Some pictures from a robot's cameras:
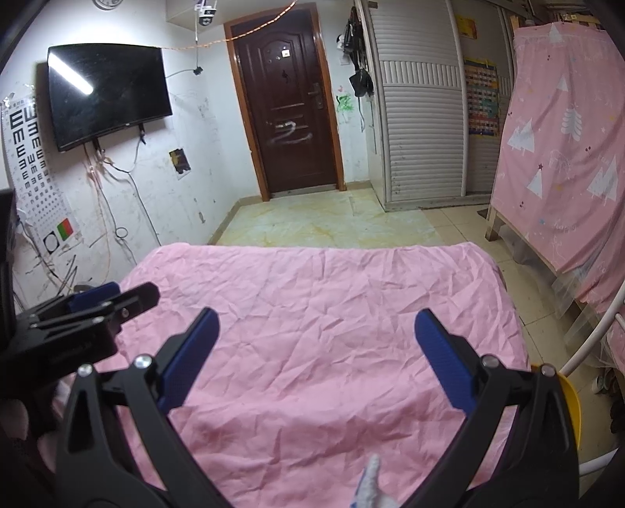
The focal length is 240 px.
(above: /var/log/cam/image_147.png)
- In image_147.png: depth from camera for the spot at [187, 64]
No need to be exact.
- Roughly 1.4 metres.
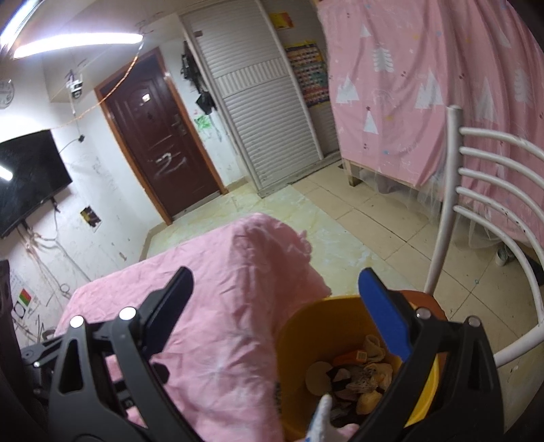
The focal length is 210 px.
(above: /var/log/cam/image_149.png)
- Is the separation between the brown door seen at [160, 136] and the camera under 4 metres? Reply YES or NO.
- YES.
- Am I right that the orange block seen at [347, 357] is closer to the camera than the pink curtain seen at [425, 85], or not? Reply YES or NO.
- YES.
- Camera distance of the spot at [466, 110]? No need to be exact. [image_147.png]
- Roughly 1.4 metres.
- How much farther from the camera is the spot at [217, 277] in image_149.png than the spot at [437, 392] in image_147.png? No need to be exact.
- 0.1 metres.
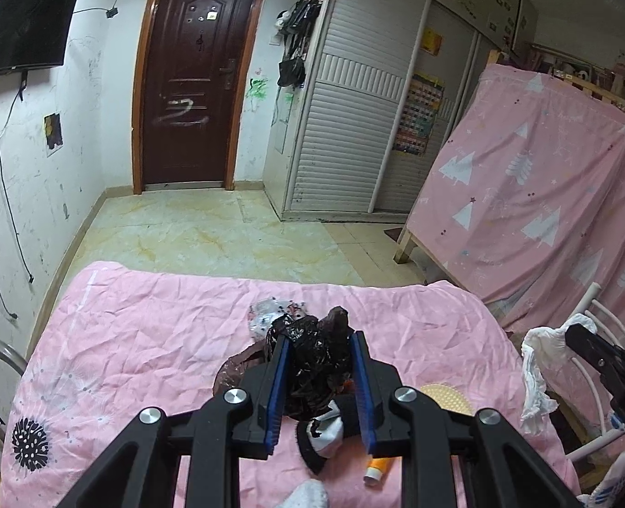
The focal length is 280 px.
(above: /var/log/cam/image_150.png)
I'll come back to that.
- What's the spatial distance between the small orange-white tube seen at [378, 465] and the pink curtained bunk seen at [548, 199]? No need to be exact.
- Roughly 1.4 metres.
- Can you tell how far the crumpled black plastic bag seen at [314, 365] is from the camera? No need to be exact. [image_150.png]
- Roughly 0.1 metres.
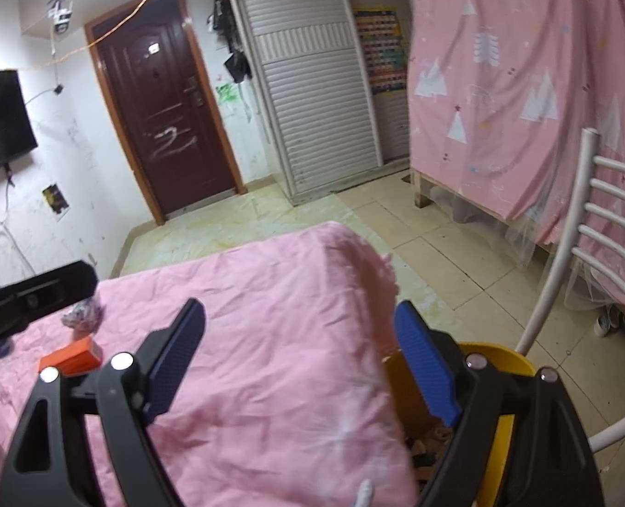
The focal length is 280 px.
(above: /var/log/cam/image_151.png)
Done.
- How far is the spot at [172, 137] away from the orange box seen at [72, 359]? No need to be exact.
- Roughly 2.3 metres.
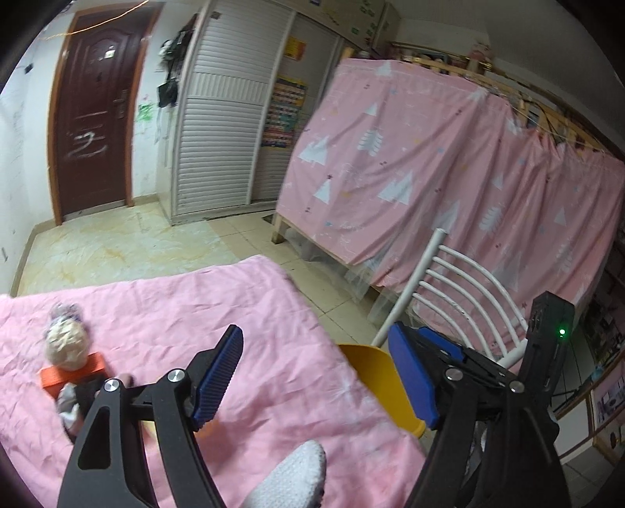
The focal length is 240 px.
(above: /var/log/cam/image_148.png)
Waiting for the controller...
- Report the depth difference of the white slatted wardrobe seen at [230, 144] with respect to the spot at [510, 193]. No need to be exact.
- Roughly 0.8 metres.
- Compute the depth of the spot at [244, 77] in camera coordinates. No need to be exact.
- Roughly 1.3 metres.
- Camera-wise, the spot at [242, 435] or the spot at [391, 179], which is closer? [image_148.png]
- The spot at [242, 435].
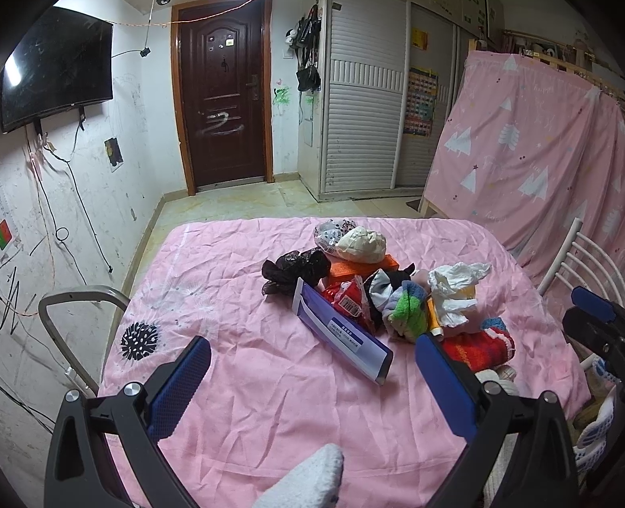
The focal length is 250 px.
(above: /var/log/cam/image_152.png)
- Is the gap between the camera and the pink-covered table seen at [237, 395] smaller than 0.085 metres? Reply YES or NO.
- NO.
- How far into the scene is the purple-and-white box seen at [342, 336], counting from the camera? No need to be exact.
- Roughly 0.2 metres.
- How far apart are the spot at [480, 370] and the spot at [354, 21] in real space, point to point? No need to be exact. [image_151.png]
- Roughly 2.1 metres.
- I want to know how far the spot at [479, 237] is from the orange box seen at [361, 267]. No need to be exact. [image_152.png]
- Roughly 0.3 metres.
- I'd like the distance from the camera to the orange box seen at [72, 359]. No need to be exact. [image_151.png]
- Roughly 0.2 metres.
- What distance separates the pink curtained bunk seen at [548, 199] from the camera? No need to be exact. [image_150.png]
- Roughly 1.0 metres.
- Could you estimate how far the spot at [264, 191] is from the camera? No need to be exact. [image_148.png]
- Roughly 2.3 metres.
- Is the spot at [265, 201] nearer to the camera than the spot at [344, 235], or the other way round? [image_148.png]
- The spot at [344, 235].
